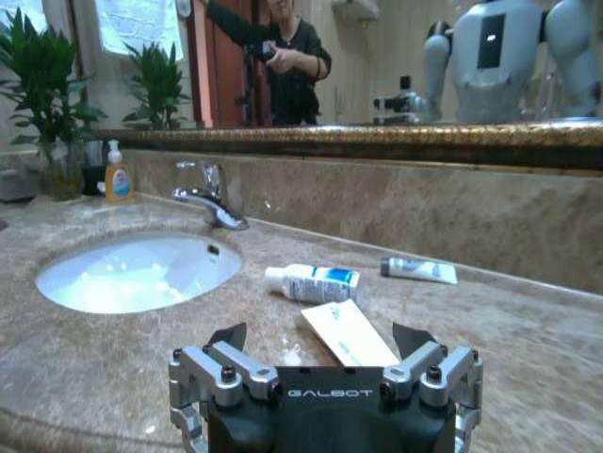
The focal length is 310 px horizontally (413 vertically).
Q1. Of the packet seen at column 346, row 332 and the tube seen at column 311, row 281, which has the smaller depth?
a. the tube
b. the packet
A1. b

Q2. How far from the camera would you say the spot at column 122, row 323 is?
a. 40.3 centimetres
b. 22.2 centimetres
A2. a

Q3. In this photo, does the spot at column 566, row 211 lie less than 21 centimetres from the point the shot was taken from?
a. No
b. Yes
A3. a

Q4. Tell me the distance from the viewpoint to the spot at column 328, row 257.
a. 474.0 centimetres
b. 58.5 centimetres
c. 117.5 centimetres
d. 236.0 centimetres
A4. b

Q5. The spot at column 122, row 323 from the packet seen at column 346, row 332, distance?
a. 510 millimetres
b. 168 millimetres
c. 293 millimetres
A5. c

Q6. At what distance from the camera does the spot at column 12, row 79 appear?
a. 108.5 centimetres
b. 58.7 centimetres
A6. a

